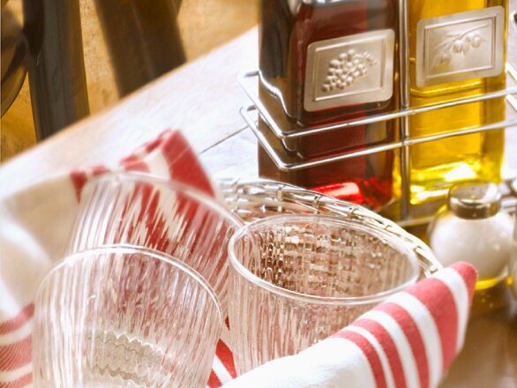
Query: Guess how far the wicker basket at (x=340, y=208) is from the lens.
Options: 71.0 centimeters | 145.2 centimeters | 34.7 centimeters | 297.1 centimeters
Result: 71.0 centimeters
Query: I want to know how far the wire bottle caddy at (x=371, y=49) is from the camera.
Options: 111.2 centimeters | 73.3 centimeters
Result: 73.3 centimeters
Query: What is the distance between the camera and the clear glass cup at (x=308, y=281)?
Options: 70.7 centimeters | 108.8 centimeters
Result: 70.7 centimeters
